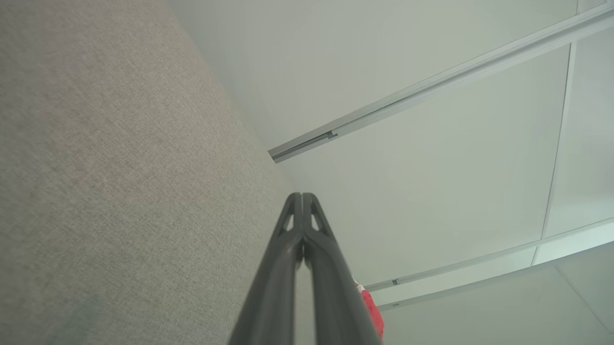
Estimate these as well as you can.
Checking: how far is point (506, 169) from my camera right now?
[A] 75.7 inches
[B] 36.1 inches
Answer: B
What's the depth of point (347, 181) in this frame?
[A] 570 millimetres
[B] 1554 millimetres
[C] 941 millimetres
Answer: C
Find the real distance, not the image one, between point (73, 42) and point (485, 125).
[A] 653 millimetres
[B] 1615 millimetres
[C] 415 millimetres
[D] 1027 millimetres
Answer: D
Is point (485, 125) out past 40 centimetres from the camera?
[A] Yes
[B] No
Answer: A
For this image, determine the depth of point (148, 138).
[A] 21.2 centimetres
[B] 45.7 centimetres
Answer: A
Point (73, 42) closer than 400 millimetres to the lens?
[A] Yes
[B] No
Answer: A
